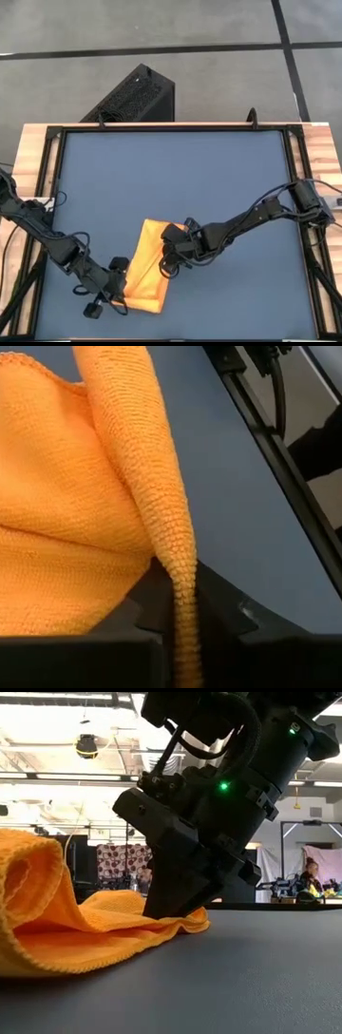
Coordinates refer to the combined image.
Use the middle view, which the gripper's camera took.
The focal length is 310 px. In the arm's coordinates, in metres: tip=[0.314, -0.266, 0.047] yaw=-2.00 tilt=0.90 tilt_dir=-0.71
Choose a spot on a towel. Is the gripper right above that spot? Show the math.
Towel: pixel (170, 569)
Where the gripper would land: (144, 600)
Error right in the image ≈ -0.010 m (measured parallel to the ground, though from here the point appears right of the landing spot)
Error up in the image ≈ -0.005 m (measured parallel to the ground, though from here the point appears above the landing spot)
Image right, in the arm's axes = (cos(yaw), sin(yaw)) = (cos(-2.00), sin(-2.00)) = (-0.416, -0.909)
Image up, in the arm's axes = (-sin(yaw), cos(yaw)) = (0.909, -0.416)
Move = error right × image right + error up × image up = -0.010 × (-0.416, -0.909) + (-0.005) × (0.909, -0.416) = (0.000, 0.011) m
Target = tip + move = (0.314, -0.266) + (0.000, 0.011) = (0.314, -0.255) m
Length of the move = √(0.000² + 0.011²) = 0.011 m
Lined up (within 0.02 m)? 0.011 < 0.02, so yes
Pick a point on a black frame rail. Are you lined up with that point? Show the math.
Black frame rail: pixel (290, 469)
Where the gripper would land: (144, 600)
Error right in the image ≈ 0.097 m
Error up in the image ≈ 0.091 m
Image right, in the arm's axes = (cos(yaw), sin(yaw)) = (cos(-2.00), sin(-2.00)) = (-0.416, -0.909)
Image up, in the arm's axes = (-sin(yaw), cos(yaw)) = (0.909, -0.416)
Move = error right × image right + error up × image up = 0.097 × (-0.416, -0.909) + 0.091 × (0.909, -0.416) = (0.042, -0.126) m
Target = tip + move = (0.314, -0.266) + (0.042, -0.126) = (0.356, -0.392) m
Length of the move = √(0.042² + (-0.126)²) = 0.133 m
Lined up (within 0.02 m)? 0.133 ≥ 0.02, so no
